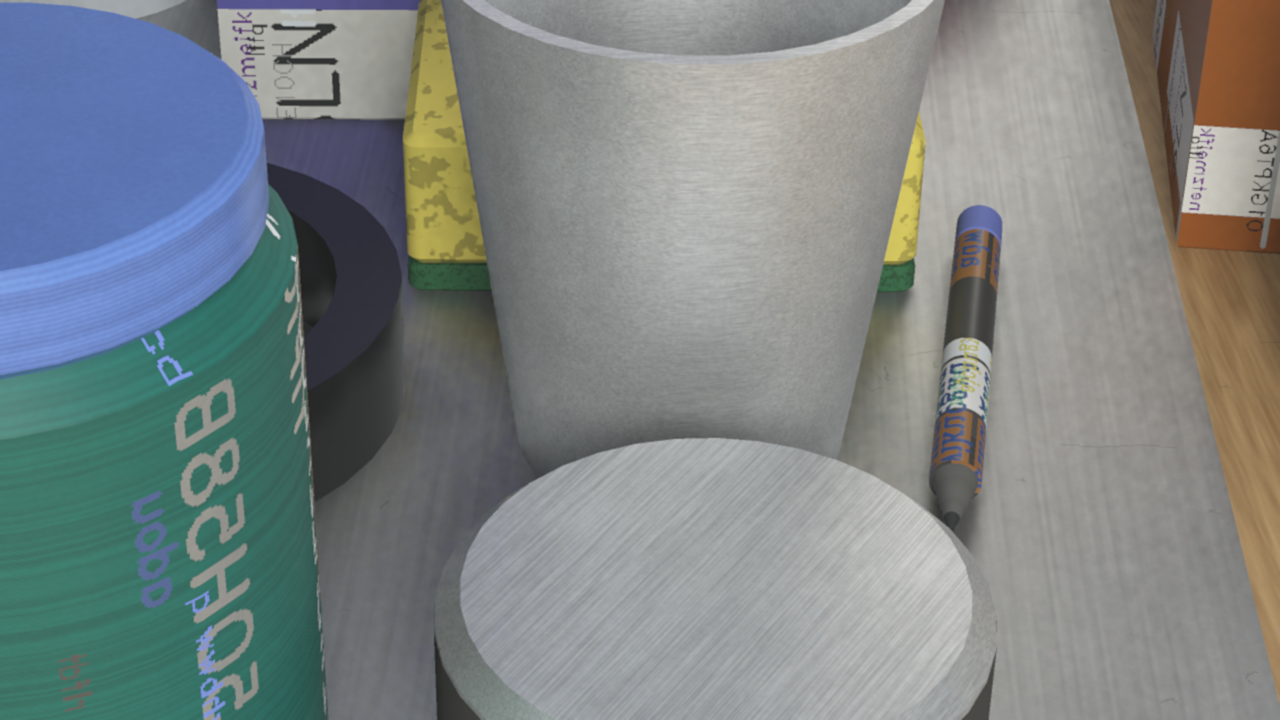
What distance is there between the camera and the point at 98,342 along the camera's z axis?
1.066ft

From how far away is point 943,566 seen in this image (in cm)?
41.0

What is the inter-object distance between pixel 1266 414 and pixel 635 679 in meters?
0.175

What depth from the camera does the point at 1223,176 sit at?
54.9 centimetres

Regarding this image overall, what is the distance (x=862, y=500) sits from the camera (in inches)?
16.67

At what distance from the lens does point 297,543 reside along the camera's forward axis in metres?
0.370

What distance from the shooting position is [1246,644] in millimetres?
450

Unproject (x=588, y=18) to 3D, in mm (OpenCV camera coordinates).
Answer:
(-9, -62, 488)

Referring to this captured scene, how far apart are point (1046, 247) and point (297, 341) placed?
0.236 metres

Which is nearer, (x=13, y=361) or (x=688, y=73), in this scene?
(x=13, y=361)

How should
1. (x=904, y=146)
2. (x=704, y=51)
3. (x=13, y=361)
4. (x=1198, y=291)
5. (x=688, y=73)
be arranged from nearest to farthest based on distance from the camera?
(x=13, y=361)
(x=688, y=73)
(x=904, y=146)
(x=704, y=51)
(x=1198, y=291)

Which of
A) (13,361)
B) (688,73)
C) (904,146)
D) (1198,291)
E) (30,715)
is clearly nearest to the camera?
(13,361)

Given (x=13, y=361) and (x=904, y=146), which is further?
(x=904, y=146)

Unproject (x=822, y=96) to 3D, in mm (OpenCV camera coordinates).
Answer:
(28, -41, 420)

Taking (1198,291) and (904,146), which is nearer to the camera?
(904,146)

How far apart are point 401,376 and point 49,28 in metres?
0.145

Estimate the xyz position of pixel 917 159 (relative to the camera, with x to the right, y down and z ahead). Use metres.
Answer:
(0.054, -0.039, 0.523)

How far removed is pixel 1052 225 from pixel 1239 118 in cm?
4.6

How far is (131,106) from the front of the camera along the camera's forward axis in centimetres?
35.0

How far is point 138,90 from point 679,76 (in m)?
0.092

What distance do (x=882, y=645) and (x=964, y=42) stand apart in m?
0.270

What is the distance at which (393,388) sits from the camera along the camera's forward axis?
1.624 feet

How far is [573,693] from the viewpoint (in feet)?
1.259
